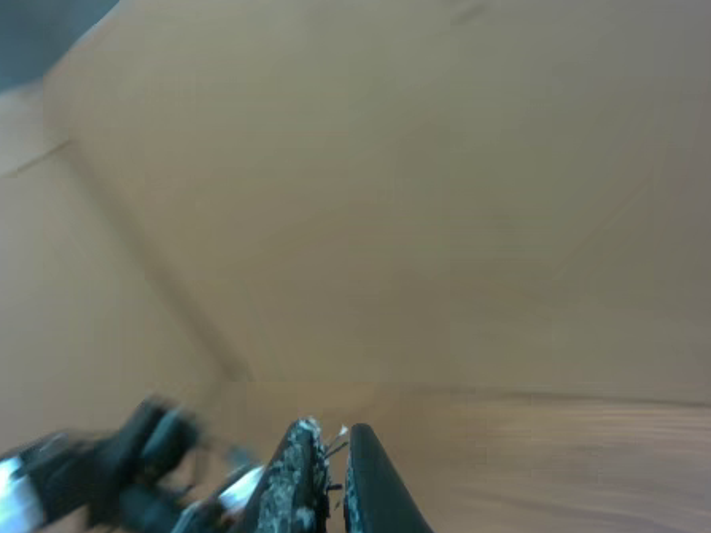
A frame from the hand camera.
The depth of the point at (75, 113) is 939 millimeters.
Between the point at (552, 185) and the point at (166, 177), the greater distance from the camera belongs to the point at (166, 177).
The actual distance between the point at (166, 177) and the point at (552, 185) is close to 645 millimeters.
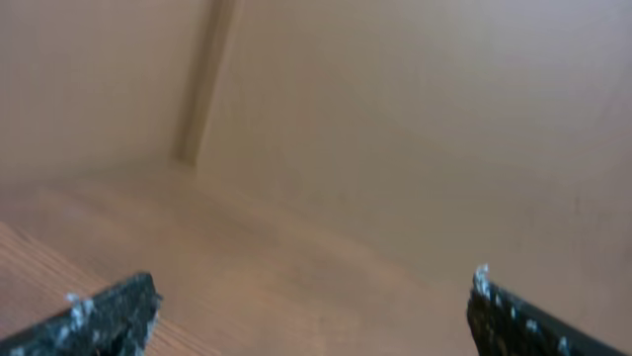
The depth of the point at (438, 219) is 600 millimeters.
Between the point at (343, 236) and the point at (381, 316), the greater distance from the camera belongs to the point at (343, 236).
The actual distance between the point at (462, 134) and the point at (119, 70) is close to 607 millimeters.
